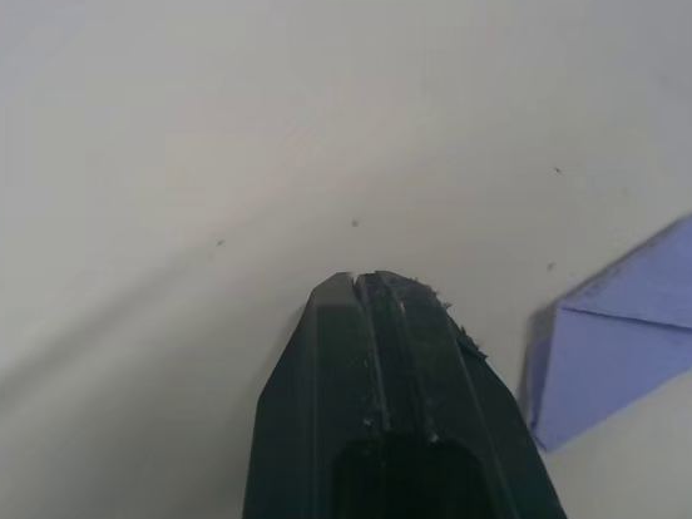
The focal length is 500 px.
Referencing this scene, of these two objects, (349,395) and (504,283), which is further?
(504,283)

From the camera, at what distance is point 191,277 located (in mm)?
97

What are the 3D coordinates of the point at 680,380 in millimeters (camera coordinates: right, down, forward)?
(71, 26, 107)

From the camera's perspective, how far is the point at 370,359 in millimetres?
66

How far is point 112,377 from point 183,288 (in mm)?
20

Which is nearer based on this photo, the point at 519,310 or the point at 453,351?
the point at 453,351

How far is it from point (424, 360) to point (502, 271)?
42 millimetres

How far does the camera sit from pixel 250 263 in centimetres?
9.9

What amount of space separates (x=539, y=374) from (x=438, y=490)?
46mm

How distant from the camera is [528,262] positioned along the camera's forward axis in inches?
3.98

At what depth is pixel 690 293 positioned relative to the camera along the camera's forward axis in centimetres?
11.0

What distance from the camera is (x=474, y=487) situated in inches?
2.21

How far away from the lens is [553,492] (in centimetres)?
5.9

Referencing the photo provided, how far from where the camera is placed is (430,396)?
61 mm

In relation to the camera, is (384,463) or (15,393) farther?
(15,393)

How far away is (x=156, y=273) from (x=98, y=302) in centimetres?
1.2

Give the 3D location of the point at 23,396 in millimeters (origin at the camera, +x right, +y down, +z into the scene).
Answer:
(-55, 23, 81)

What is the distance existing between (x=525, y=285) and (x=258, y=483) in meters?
0.064

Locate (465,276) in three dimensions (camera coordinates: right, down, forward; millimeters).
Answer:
(24, 3, 99)

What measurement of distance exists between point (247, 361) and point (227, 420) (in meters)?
0.010

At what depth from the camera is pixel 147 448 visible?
0.268ft
